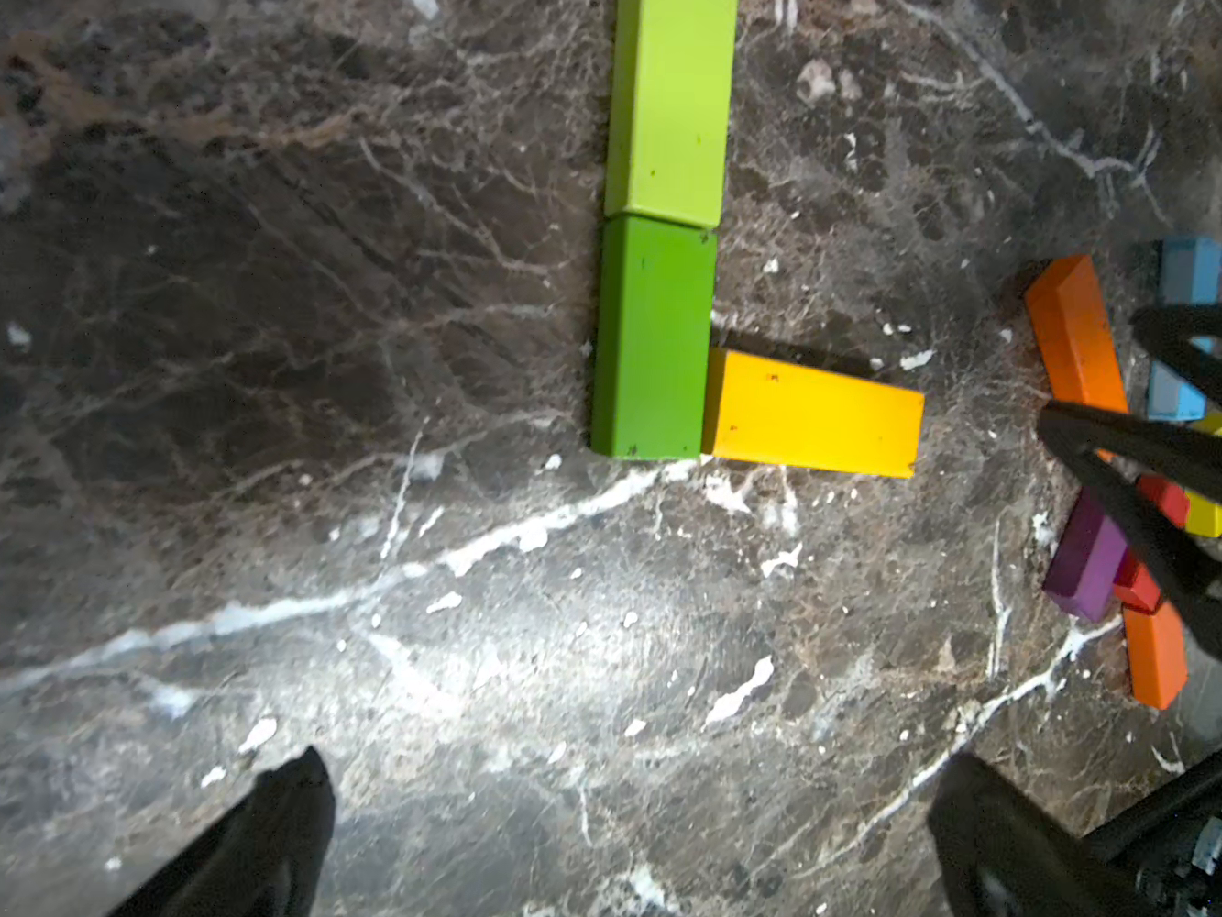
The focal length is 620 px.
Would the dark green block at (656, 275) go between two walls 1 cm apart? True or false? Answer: False.
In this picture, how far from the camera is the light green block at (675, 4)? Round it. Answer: 16 cm.
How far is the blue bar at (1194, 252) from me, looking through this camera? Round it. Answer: 31 cm.
